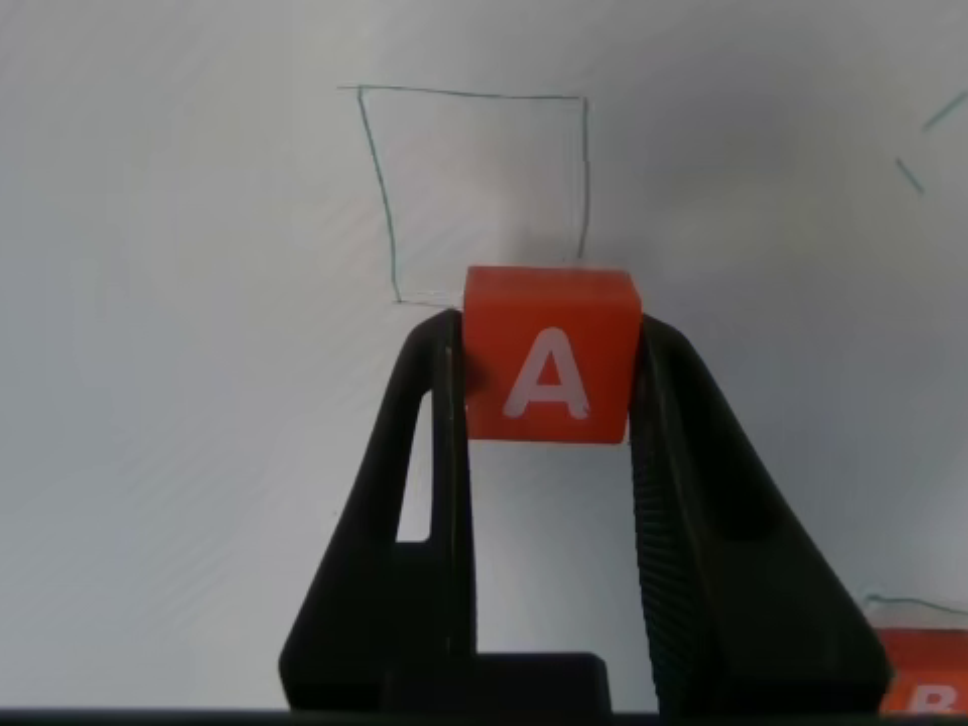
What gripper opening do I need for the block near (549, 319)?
1.1 inches

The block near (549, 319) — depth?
4.3 inches

